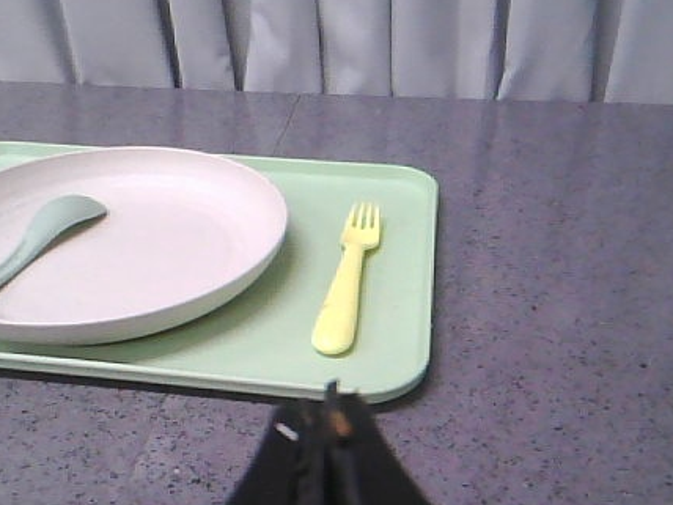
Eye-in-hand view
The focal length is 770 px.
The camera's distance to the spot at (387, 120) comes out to 71 centimeters.
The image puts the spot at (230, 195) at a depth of 54 centimeters.
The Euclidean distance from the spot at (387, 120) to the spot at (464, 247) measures 24 centimeters.
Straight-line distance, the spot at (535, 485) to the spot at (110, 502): 18 centimeters.
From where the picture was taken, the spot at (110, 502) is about 32 centimeters away.
